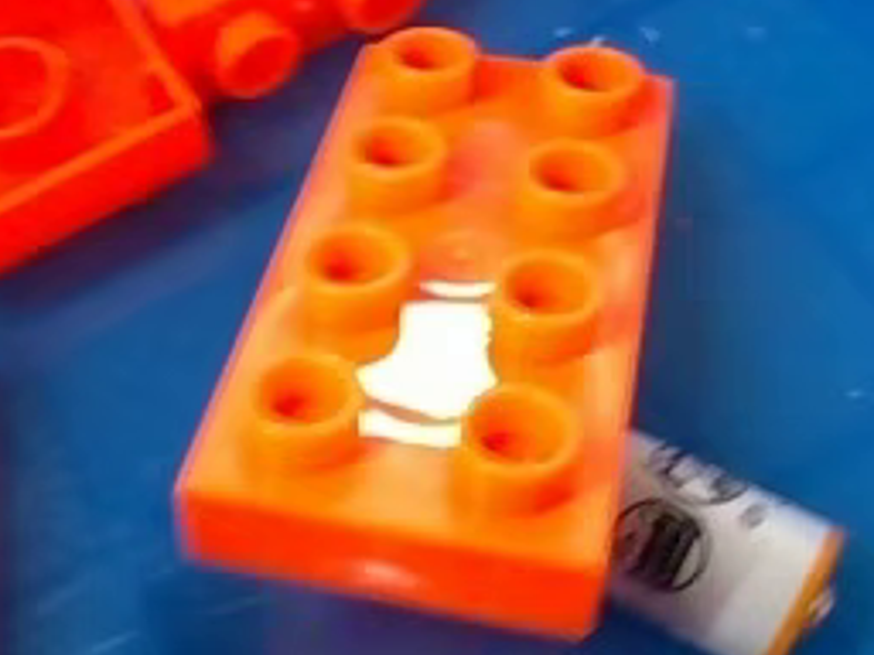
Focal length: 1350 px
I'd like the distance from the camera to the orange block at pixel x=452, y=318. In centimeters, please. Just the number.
11.5

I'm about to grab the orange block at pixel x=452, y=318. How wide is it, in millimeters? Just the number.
32

